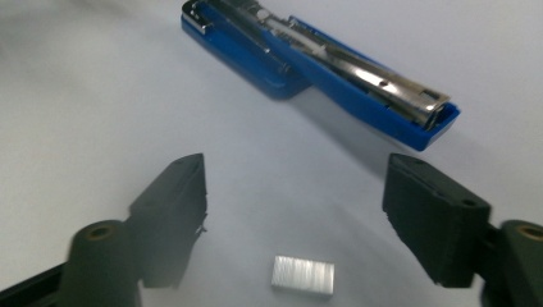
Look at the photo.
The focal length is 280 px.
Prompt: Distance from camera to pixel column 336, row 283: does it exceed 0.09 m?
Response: yes

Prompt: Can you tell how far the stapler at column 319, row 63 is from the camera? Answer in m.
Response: 0.146

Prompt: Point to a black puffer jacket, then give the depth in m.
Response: no black puffer jacket in this image

